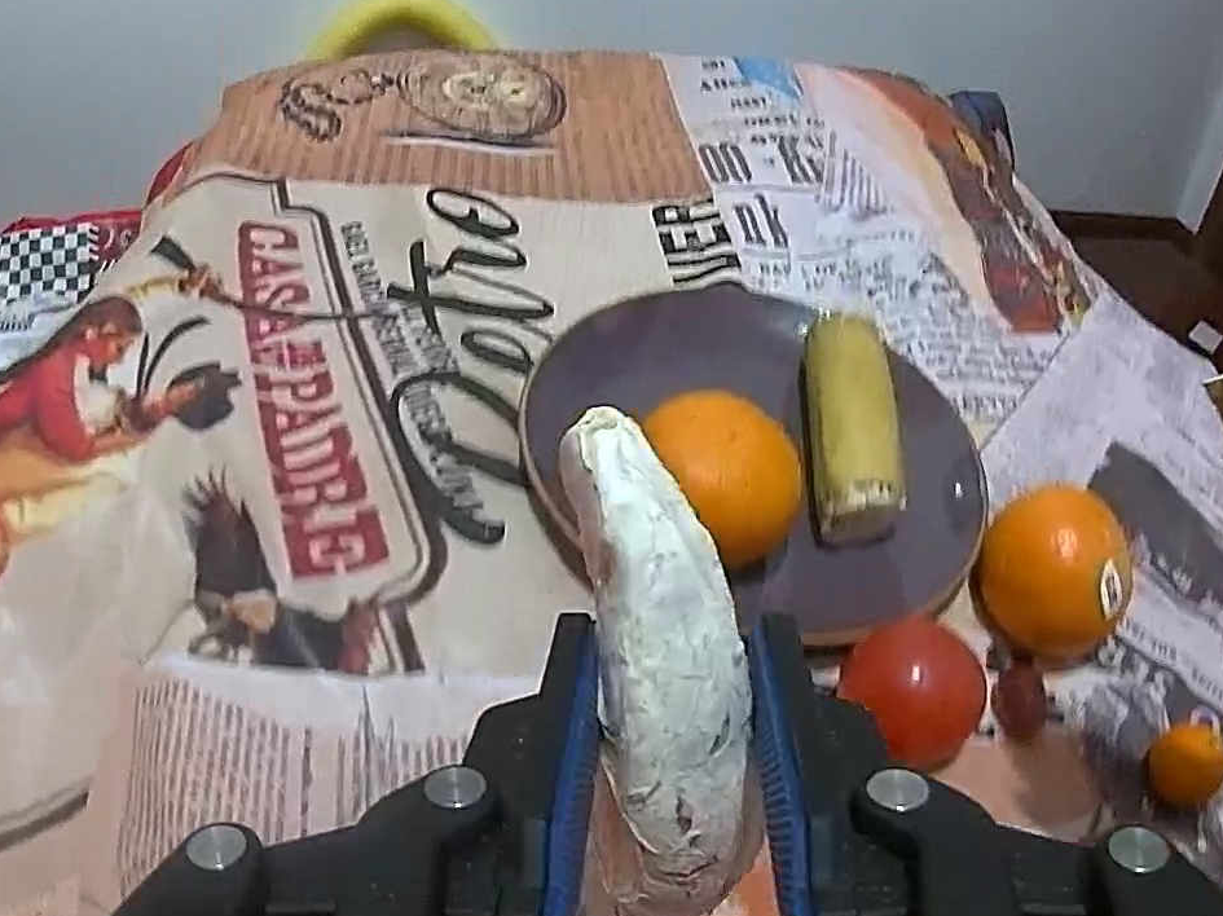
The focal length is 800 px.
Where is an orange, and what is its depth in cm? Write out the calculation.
Pixel: (733, 461)
Endpoints: (690, 392), (782, 541)
Size in the image = √((782 − 690)² + (541 − 392)²) = 175 px
Physical size ≈ 5.9 cm
Distance from the camera = focal length × physical size ÷ size in the image = 800 × 5.9 ÷ 175 = 27.0 cm
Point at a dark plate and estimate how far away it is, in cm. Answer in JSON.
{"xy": [639, 351], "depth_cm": 35.1}
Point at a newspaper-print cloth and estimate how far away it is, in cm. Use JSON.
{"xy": [229, 555], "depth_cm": 24.7}
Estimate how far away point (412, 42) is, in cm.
113.3
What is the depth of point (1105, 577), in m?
0.255
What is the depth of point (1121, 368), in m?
0.426
